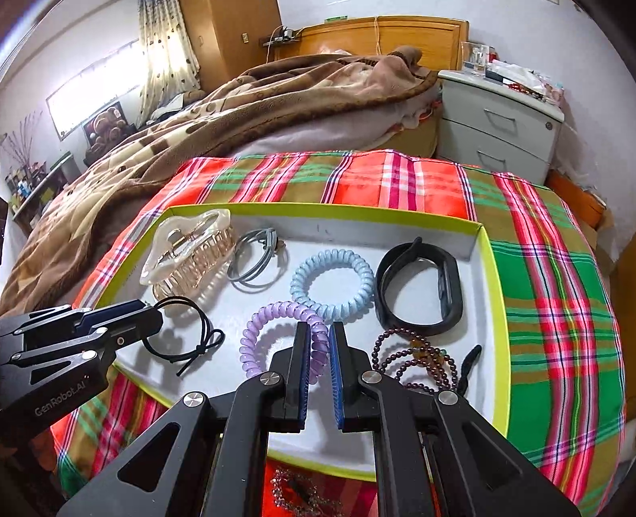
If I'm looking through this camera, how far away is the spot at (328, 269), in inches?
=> 6.8
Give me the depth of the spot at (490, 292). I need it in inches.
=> 4.6
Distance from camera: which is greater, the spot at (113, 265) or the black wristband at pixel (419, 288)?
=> spot at (113, 265)
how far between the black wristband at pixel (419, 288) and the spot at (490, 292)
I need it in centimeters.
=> 4.8
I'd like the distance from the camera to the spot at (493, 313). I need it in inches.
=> 4.3
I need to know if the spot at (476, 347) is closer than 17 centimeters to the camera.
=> Yes
